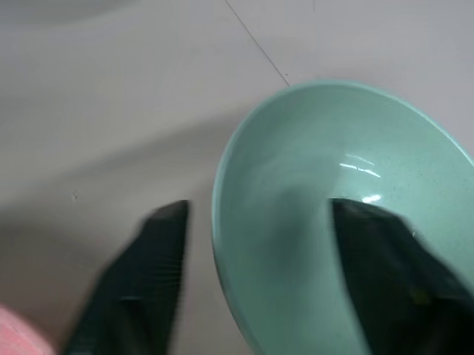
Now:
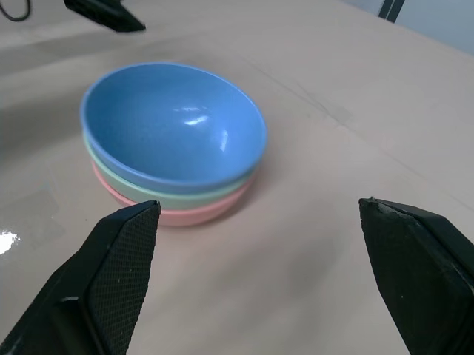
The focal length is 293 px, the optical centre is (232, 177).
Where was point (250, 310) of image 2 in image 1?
out of view
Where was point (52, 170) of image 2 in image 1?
out of view
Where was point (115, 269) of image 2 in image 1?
on the gripper
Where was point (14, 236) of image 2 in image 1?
out of view
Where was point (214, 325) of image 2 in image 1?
out of view
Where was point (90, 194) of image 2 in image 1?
out of view
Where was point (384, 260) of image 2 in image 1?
on the gripper
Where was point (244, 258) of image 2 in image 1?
out of view
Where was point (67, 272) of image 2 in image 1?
on the gripper
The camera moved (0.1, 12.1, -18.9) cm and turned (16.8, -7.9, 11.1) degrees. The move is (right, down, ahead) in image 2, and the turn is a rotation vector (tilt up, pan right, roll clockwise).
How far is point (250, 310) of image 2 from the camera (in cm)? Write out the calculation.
Same point in image 1: out of view, so can't triangulate
Estimated depth ≈ 21.6 cm
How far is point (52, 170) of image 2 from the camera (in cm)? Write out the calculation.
Same point in image 1: out of view, so can't triangulate
Estimated depth ≈ 28.2 cm
